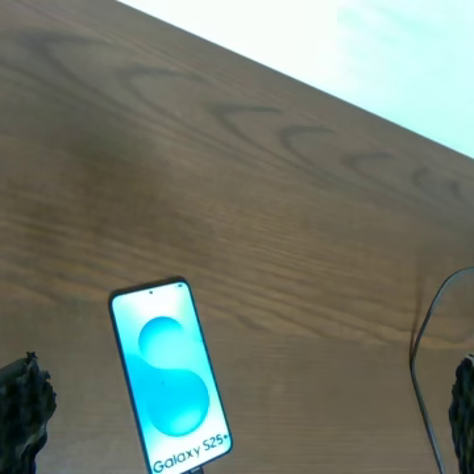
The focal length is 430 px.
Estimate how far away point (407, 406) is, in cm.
50.0
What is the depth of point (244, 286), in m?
0.445
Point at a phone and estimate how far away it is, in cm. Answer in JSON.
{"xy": [171, 386], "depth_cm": 36.7}
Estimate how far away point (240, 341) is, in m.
0.422
